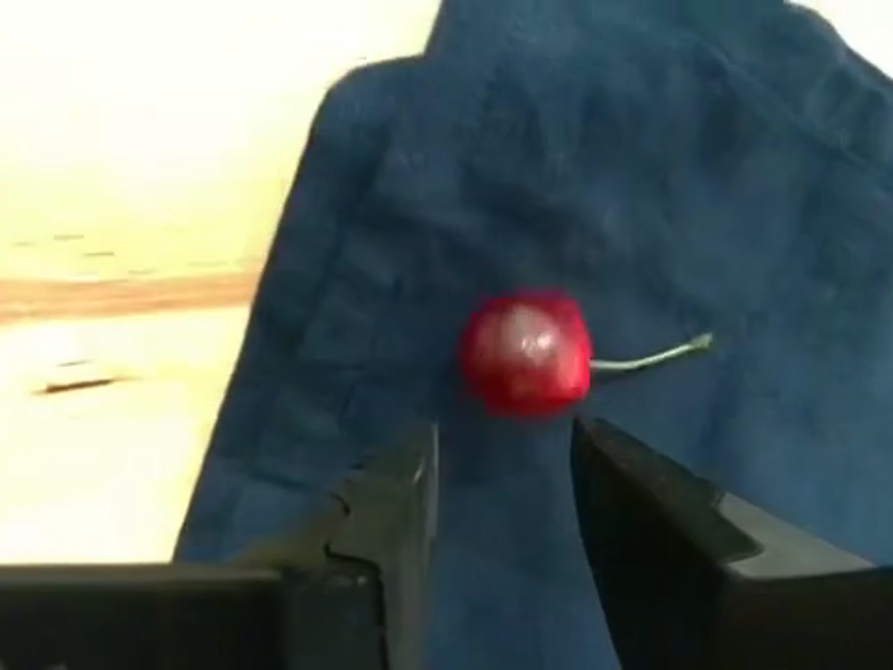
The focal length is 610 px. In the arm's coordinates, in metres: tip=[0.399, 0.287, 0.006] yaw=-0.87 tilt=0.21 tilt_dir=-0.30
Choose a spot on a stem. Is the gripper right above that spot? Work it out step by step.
Stem: at (601, 365)
Going straight down, the gripper lands at: (507, 433)
Offset right in the image ≈ 0.017 m
Offset up in the image ≈ 0.013 m
Image right, in the arm's axes = (cos(yaw), sin(yaw)) = (cos(-0.87), sin(-0.87)) = (0.645, -0.764)
Image up, in the arm's axes = (-sin(yaw), cos(yaw)) = (0.764, 0.645)
Move = offset right × image right + offset up × image up = 0.017 × (0.645, -0.764) + 0.013 × (0.764, 0.645) = (0.021, -0.005) m
Goal = tip + move = (0.399, 0.287) + (0.021, -0.005) = (0.420, 0.282) m
Distance to move = √(0.021² + (-0.005)²) = 0.022 m
Lined up (within 0.02 m)? 0.022 ≥ 0.02, so no
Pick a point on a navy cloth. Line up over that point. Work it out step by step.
Navy cloth: at (652, 155)
Going straight down, the gripper lands at: (507, 433)
Offset right in the image ≈ 0.023 m
Offset up in the image ≈ 0.052 m
Image right, in the arm's axes = (cos(yaw), sin(yaw)) = (cos(-0.87), sin(-0.87)) = (0.645, -0.764)
Image up, in the arm's axes = (-sin(yaw), cos(yaw)) = (0.764, 0.645)
Move = offset right × image right + offset up × image up = 0.023 × (0.645, -0.764) + 0.052 × (0.764, 0.645) = (0.055, 0.016) m
Goal = tip + move = (0.399, 0.287) + (0.055, 0.016) = (0.454, 0.303) m
Distance to move = √(0.055² + 0.016²) = 0.057 m
Lined up already (within 0.02 m)? 0.057 ≥ 0.02, so no
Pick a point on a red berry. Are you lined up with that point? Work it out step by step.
Red berry: at (523, 345)
Going straight down, the gripper lands at: (507, 433)
Offset right in the image ≈ 0.000 m
Offset up in the image ≈ 0.020 m
Image right, in the arm's axes = (cos(yaw), sin(yaw)) = (cos(-0.87), sin(-0.87)) = (0.645, -0.764)
Image up, in the arm's axes = (-sin(yaw), cos(yaw)) = (0.764, 0.645)
Move = offset right × image right + offset up × image up = 0.000 × (0.645, -0.764) + 0.020 × (0.764, 0.645) = (0.015, 0.013) m
Goal = tip + move = (0.399, 0.287) + (0.015, 0.013) = (0.414, 0.300) m
Distance to move = √(0.015² + 0.013²) = 0.01985 m
Lined up (within 0.02 m)? 0.01985 < 0.02, so yes
